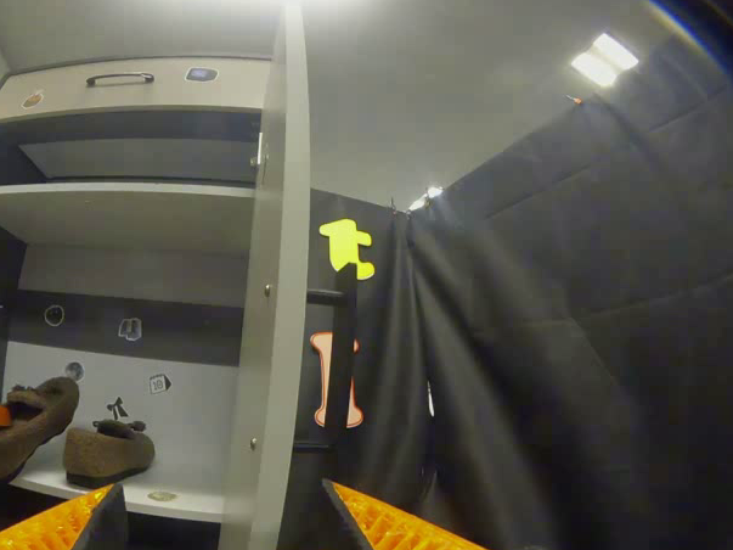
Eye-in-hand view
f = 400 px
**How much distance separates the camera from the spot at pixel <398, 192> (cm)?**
172.7 cm

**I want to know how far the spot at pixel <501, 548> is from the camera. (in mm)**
686 mm

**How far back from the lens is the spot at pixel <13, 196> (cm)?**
38.7 cm

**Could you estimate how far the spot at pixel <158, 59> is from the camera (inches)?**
20.3 in

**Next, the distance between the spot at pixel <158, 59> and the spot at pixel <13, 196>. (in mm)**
369 mm

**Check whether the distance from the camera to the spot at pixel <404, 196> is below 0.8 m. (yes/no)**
no

